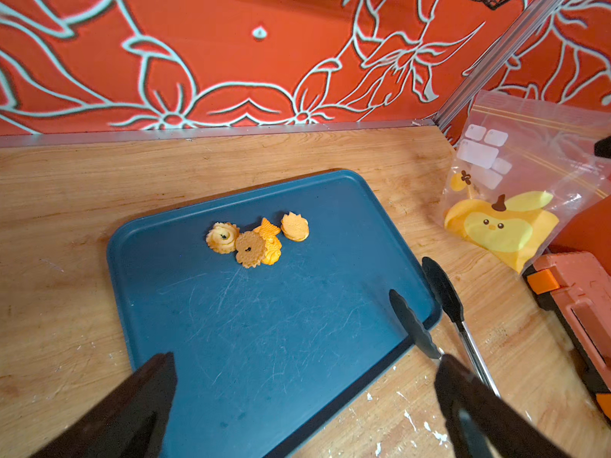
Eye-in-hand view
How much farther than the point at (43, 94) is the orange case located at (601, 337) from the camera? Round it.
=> 14 centimetres
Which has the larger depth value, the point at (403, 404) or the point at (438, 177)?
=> the point at (438, 177)
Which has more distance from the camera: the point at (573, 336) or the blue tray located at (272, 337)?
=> the point at (573, 336)
